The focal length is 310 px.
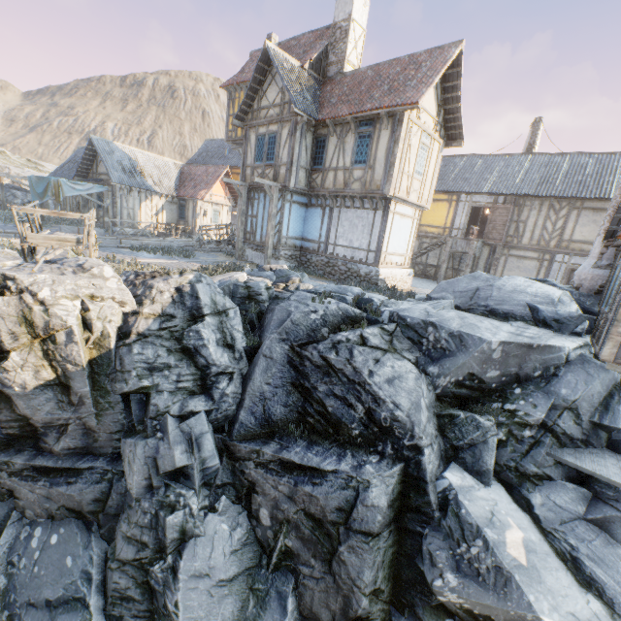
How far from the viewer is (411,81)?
1220 centimetres

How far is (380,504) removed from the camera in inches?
282

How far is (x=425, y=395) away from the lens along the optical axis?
8336mm

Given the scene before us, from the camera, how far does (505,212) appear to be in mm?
18641

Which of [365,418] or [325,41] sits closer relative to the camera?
[365,418]

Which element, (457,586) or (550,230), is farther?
(550,230)

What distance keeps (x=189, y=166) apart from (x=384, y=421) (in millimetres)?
28490

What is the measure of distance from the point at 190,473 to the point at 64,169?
99.3ft

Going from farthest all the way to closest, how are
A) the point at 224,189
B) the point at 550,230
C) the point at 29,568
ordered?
1. the point at 224,189
2. the point at 550,230
3. the point at 29,568

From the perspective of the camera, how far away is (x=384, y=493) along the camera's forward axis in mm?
7246

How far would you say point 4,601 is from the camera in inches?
283

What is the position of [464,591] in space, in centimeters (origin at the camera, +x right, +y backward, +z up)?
(350, -706, -639)

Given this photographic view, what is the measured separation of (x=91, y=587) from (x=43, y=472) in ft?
9.48

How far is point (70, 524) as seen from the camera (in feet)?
25.3

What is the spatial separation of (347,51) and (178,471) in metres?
19.4

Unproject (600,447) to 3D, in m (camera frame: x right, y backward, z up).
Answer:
(8.91, -9.55, -4.22)

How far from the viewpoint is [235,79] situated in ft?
62.0

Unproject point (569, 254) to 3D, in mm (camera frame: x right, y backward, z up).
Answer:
(14392, -17281, 3105)

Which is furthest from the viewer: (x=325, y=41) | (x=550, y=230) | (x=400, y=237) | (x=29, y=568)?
(x=550, y=230)

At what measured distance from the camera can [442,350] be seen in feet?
28.6

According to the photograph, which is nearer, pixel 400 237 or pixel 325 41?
pixel 400 237

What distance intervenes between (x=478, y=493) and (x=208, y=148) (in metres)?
35.9

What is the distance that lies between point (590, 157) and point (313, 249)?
17280 mm
